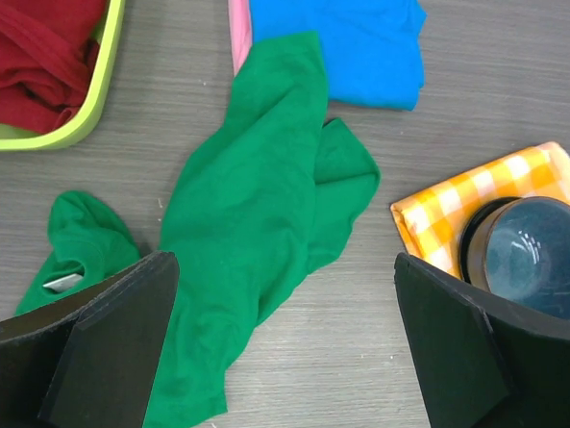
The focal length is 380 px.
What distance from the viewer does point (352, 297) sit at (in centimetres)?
42.0

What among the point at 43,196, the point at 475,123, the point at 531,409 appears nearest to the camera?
the point at 531,409

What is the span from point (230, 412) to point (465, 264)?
0.300 meters

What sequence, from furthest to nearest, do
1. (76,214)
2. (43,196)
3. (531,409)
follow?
(43,196)
(76,214)
(531,409)

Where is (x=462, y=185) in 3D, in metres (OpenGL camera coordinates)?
(0.207, 0.034, -0.433)

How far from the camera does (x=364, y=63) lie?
40.6cm

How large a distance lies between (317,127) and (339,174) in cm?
6.9

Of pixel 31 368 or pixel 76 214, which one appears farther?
pixel 76 214

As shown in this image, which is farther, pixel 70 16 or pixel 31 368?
pixel 70 16

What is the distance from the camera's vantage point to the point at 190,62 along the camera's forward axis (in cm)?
42.9

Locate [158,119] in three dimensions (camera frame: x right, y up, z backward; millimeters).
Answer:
(-139, 103, -415)

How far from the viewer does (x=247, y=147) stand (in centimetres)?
37.3

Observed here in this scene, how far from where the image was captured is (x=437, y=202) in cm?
42.5

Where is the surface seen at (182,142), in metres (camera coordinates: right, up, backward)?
(-0.112, 0.078, -0.416)

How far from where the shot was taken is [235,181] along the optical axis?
37.3 cm

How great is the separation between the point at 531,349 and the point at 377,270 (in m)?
0.371

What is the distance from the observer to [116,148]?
0.404 m

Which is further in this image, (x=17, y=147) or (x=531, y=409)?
(x=17, y=147)

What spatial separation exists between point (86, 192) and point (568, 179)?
54.7 cm

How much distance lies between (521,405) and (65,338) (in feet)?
0.290

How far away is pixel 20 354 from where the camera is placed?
2.49 inches

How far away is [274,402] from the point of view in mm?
392

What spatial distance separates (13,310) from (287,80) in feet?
1.146
